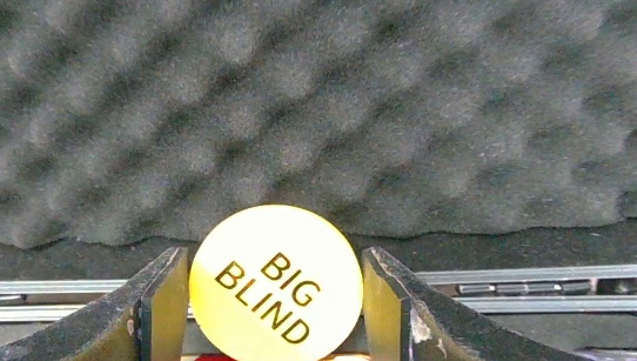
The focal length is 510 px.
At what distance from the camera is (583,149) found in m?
0.170

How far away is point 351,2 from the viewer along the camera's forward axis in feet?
0.478

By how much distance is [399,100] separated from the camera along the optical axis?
0.158 m

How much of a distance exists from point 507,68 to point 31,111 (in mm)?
146

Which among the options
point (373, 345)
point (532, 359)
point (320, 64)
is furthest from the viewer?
point (320, 64)

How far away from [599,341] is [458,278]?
1.95 inches

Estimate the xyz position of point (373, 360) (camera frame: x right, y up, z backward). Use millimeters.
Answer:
(14, -46, -130)

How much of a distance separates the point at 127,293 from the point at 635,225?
0.555ft

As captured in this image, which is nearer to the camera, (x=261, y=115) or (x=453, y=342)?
(x=453, y=342)

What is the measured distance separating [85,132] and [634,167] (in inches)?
7.03

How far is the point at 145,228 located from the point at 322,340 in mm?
73

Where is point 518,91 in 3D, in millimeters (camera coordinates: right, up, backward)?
(60, 27, -160)

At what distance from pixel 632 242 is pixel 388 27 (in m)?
0.108

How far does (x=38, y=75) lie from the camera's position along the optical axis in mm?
151

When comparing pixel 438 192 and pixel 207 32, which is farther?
pixel 438 192

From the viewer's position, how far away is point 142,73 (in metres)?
0.153

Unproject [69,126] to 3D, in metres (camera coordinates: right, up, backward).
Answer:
(-0.080, 0.017, -0.158)

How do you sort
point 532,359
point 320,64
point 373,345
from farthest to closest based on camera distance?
point 320,64 > point 373,345 > point 532,359

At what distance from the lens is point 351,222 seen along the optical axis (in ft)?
0.571

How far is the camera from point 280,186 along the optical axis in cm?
16.8

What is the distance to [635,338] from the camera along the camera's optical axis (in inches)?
6.62

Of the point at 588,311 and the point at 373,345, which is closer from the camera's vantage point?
the point at 373,345

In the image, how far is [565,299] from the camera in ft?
0.555
